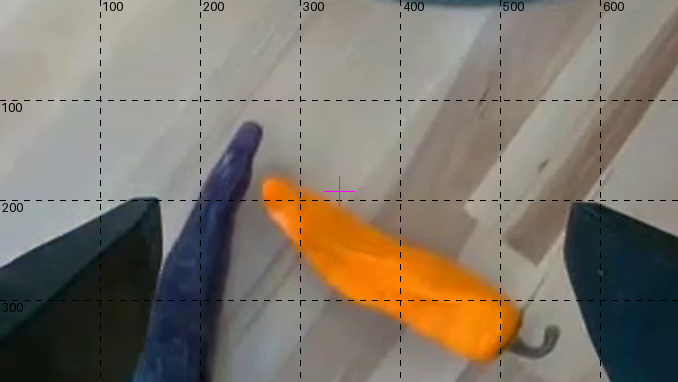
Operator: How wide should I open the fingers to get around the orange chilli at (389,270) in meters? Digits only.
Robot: 0.033
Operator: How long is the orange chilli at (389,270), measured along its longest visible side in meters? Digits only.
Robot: 0.144
